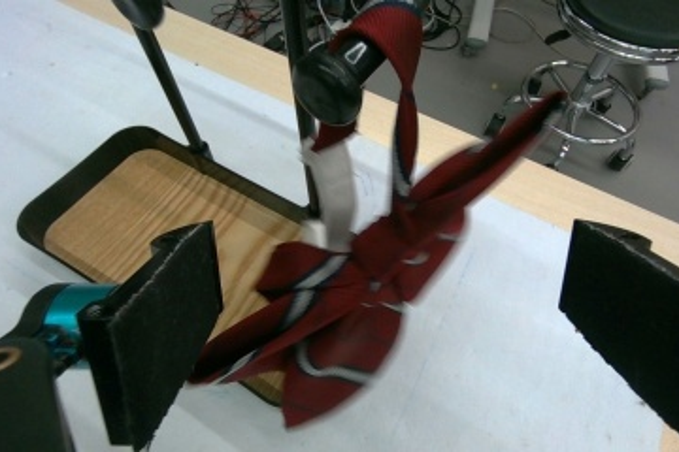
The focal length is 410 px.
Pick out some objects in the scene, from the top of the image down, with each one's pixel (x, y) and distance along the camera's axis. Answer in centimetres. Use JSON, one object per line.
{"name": "black cable", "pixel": [444, 21], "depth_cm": 149.3}
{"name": "black stand with wooden tray", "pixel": [100, 219], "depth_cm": 25.5}

